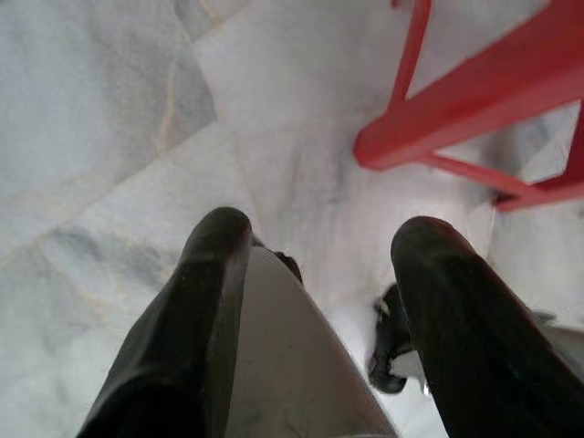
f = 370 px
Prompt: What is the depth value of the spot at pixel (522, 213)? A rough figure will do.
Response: Somewhere near 705 millimetres.

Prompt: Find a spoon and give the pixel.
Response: This image doesn't seem to have a spoon in it.

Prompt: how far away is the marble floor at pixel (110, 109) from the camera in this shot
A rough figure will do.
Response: Roughly 606 millimetres.

